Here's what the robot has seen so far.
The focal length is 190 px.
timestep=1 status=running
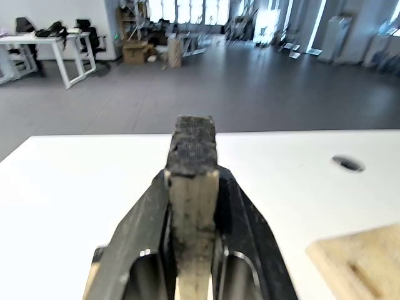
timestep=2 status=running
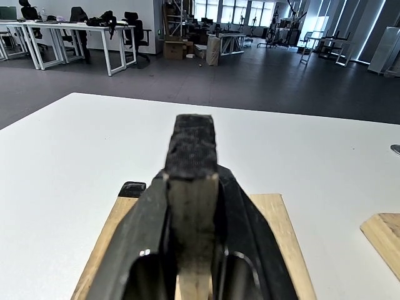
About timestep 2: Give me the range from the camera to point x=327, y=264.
6.0 inches
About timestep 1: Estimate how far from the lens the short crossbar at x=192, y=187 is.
2.2 inches
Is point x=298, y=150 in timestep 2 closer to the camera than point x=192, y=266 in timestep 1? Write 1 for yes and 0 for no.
0
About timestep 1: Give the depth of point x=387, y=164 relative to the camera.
15.8 inches
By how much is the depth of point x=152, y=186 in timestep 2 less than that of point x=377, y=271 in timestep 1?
5.0 inches
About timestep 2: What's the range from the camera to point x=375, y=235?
6.6 inches
